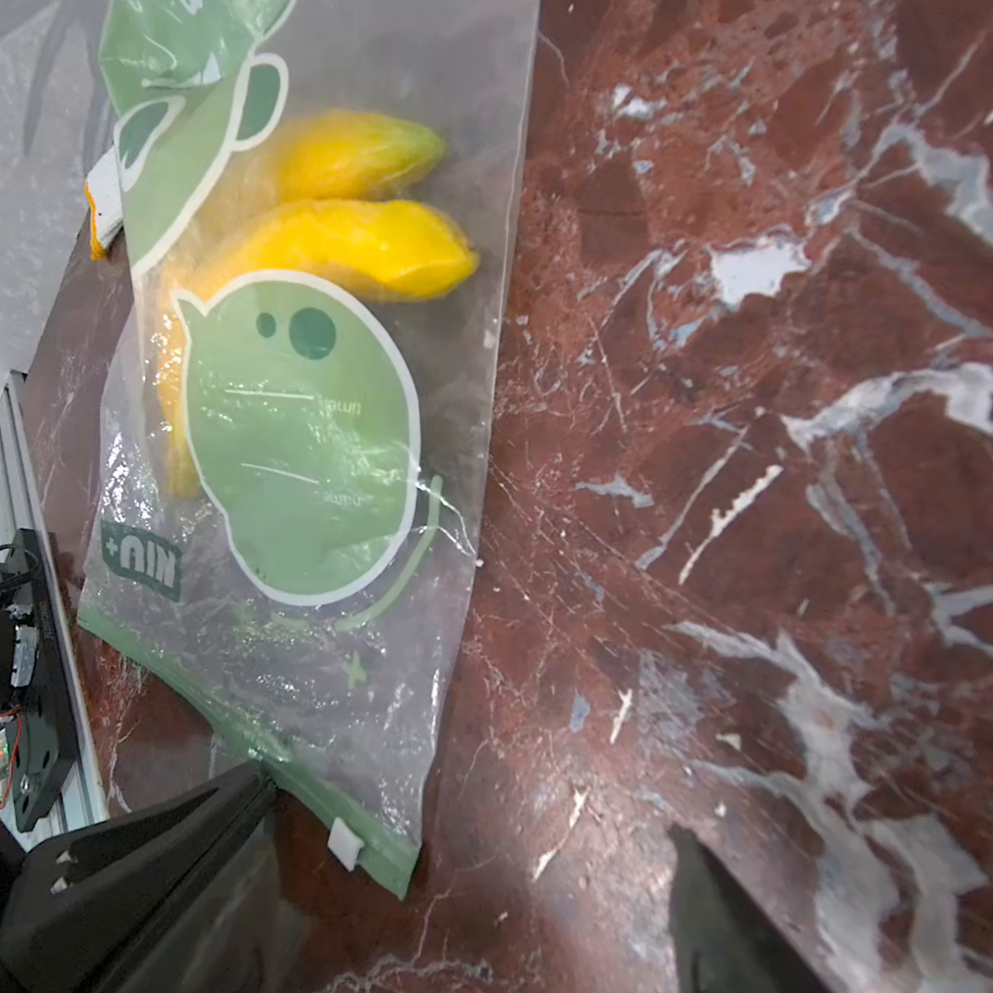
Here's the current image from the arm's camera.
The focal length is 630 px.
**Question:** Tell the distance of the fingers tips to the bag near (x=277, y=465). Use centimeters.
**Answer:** Approx. 15.3 centimeters.

